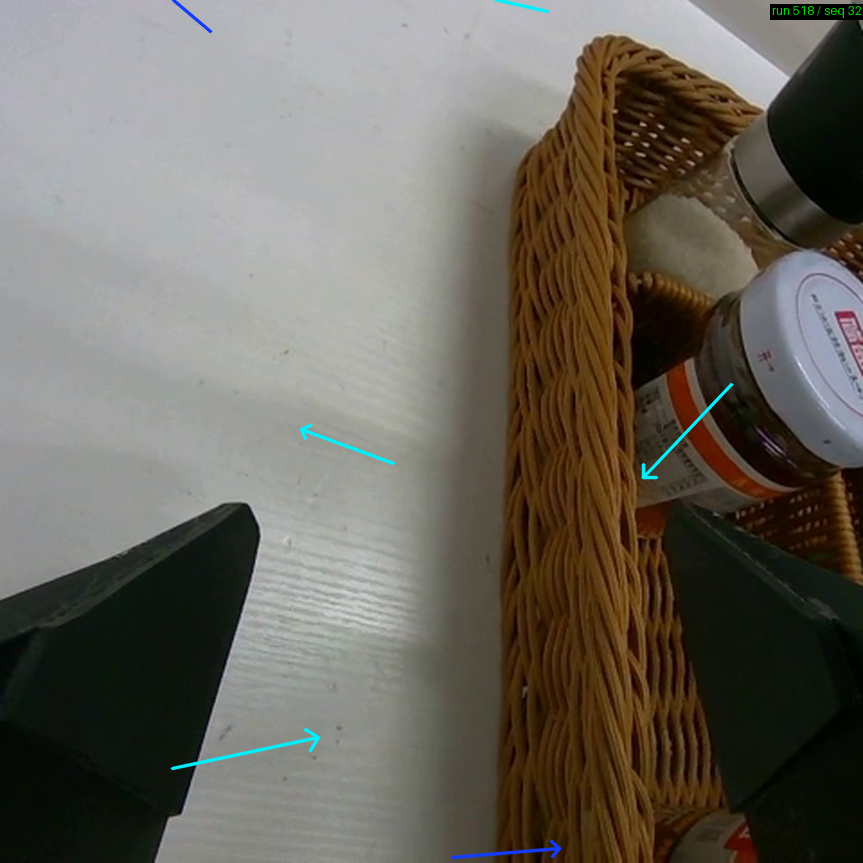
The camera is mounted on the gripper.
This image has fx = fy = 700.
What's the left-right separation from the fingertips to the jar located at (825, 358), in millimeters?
94 right
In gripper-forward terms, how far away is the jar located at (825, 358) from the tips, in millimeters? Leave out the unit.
49
